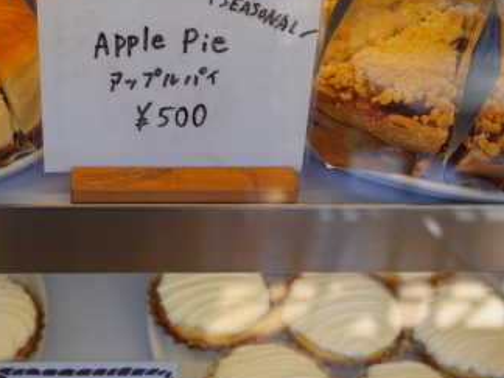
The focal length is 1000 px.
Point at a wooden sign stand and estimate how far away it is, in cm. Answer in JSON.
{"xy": [184, 185], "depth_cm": 44.4}
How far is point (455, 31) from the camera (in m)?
0.489
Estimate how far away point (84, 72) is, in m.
0.433
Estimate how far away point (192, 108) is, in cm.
44.1
